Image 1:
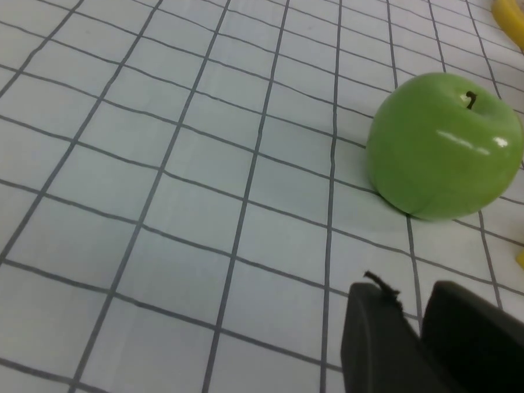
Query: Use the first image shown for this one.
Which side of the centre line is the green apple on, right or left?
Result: right
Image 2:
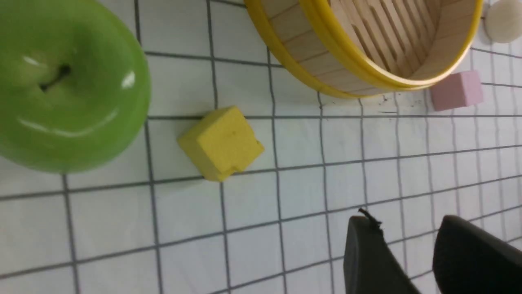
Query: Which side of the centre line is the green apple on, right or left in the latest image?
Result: left
